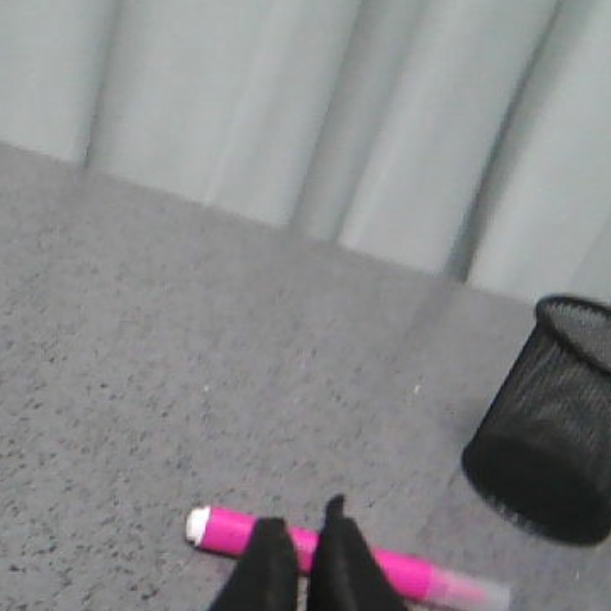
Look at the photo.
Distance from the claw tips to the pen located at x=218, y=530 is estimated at 204 millimeters.
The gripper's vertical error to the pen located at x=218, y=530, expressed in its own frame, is 105 millimeters down.
